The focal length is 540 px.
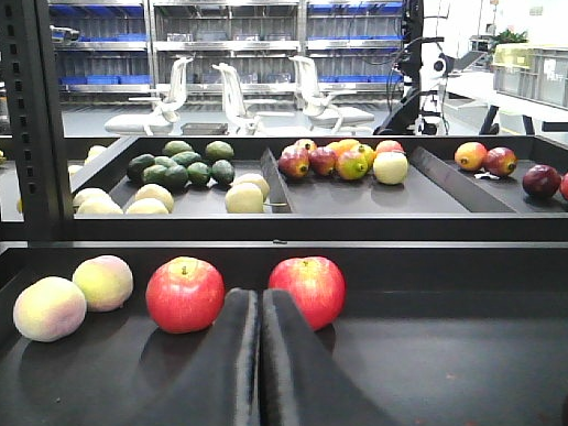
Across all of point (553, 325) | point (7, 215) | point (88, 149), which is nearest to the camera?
point (553, 325)

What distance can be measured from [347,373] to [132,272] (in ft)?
1.149

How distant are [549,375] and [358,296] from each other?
0.260 m

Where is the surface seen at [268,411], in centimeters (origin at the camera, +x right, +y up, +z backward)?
(-0.3, -3.6, -10.1)

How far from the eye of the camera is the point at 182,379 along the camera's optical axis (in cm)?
8.1

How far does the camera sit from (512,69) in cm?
246.1

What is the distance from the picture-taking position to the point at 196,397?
0.249 ft

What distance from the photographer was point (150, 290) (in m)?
0.680

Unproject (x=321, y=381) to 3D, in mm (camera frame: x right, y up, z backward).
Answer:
(5, -25, -82)

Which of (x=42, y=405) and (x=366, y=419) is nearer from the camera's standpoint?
(x=366, y=419)

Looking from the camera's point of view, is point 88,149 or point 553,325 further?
point 88,149

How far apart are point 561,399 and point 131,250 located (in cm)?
56.1

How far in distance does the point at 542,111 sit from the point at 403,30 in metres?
0.674

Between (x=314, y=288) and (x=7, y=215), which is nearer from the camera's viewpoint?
(x=314, y=288)

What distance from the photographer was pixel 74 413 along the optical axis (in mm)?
551

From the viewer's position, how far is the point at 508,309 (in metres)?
0.768

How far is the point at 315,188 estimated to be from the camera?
1301 mm

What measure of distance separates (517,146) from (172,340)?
1238 mm

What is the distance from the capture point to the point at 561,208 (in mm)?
1176

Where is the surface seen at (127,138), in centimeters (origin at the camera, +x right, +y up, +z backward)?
(-44.9, 21.4, -153.5)

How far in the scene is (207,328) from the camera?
70.3 cm

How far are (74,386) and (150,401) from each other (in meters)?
0.091

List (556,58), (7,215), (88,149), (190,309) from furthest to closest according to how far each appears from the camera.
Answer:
1. (556,58)
2. (88,149)
3. (7,215)
4. (190,309)
